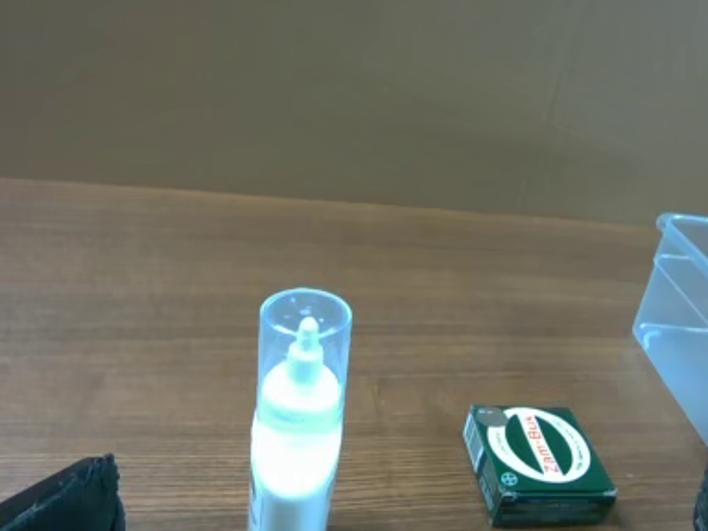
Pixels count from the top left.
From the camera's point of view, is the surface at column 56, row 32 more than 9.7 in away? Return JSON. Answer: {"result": true}
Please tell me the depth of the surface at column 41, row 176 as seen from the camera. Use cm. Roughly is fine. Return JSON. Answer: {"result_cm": 59}
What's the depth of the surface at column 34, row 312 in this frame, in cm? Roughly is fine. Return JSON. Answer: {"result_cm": 41}
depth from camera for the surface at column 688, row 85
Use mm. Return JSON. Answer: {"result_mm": 594}
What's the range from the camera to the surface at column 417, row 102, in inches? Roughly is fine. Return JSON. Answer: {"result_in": 23}
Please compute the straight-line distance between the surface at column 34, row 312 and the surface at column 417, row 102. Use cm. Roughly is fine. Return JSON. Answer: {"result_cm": 37}
